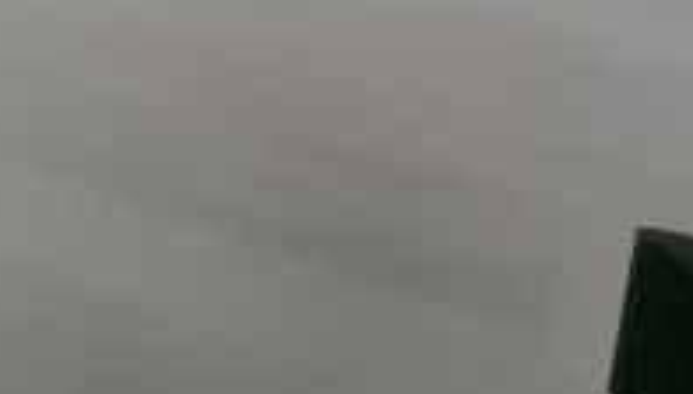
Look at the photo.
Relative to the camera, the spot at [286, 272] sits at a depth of 0.186m.
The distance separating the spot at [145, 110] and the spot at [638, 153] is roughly 0.113m.
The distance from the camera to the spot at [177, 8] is 0.181m.
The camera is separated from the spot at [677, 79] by 0.181m.
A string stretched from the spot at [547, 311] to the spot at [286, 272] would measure 0.060m.
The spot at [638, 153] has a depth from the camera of 0.183m.
